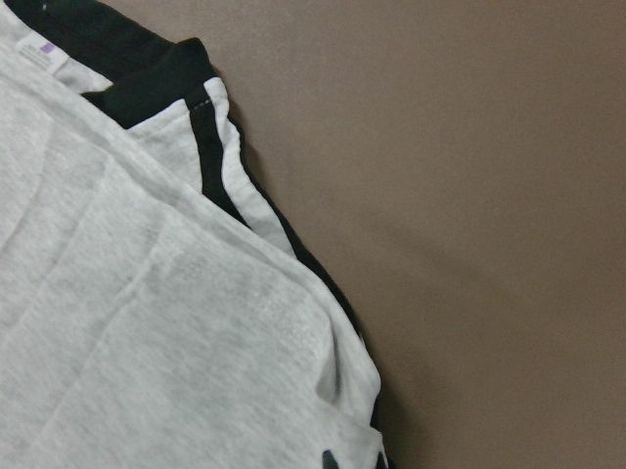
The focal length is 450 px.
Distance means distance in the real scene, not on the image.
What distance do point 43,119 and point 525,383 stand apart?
9.20 inches

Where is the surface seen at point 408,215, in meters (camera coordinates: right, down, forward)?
(0.037, -0.007, 0.180)

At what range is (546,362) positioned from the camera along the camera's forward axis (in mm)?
165

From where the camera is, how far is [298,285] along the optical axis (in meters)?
0.178

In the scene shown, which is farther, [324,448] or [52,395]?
[52,395]

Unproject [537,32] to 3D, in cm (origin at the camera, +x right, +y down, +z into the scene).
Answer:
(8.9, -8.0, 18.0)

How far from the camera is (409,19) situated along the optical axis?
18.9 centimetres

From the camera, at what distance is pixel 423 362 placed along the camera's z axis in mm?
172

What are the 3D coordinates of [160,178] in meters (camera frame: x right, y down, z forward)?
(-0.065, -0.023, 0.193)

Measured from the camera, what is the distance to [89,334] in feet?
0.631

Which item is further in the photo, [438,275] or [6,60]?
[6,60]

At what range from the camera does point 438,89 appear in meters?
0.184

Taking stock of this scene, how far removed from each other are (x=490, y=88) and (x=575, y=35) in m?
0.038

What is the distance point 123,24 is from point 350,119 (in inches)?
4.54

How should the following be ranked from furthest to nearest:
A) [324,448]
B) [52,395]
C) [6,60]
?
[6,60] > [52,395] > [324,448]

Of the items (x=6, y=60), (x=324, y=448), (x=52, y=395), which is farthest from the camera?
(x=6, y=60)

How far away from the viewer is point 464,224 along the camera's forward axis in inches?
6.92

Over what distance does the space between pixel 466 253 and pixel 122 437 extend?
15.6 cm

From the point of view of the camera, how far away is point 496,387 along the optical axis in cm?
16.7

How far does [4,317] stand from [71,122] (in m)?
0.092

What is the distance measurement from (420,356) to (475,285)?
3.4 centimetres

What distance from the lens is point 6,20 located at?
219 mm

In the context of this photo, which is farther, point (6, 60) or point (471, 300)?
point (6, 60)
